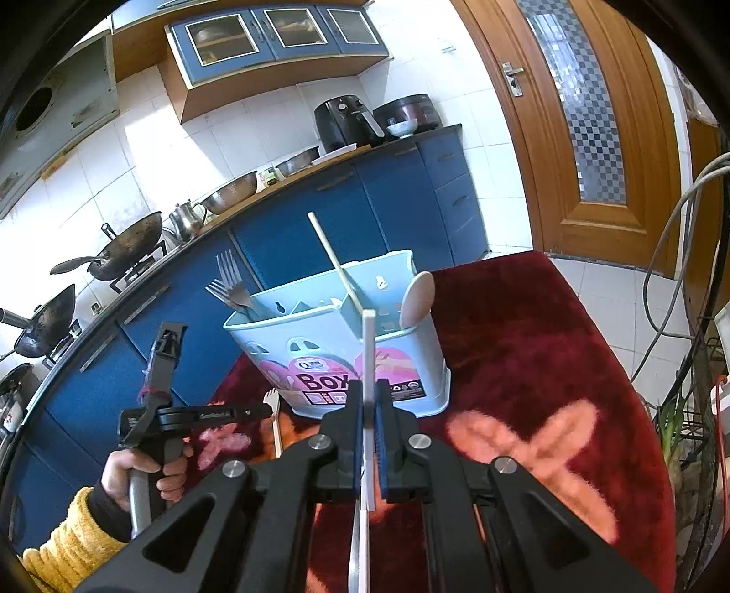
Find the depth of pixel (x=296, y=414). (in centimetres) Leave out the unit.
32.2
What's the depth to pixel (x=427, y=398), in centimetres? Leave out the unit.
24.2
Next, the distance between pixel (x=567, y=339) and pixel (x=354, y=432). (in centimetres) Leave out the unit.
27.5
Report the depth value at pixel (x=354, y=432). (in centimetres) Leave out the unit.
8.2
what's the gap in depth from pixel (x=567, y=339) to pixel (x=383, y=189)
(in centimetres) Leave out the unit.
70.1
Estimate how far from the lens pixel (x=491, y=496) is. (in centimetres) Leave out the unit.
5.6
